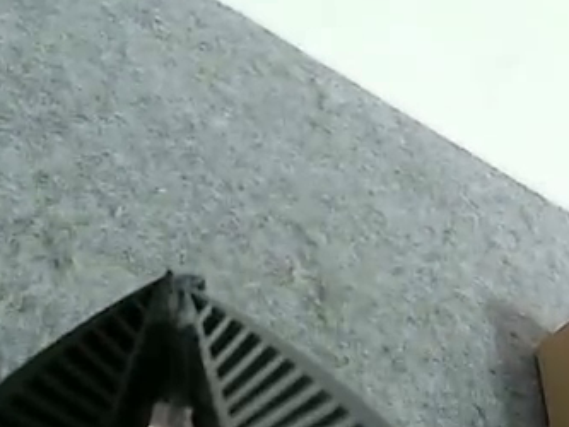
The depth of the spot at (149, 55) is 365mm.
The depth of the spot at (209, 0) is 436mm.
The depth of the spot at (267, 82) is 417mm.
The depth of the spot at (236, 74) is 402mm.
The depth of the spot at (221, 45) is 412mm.
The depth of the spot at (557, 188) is 542mm.
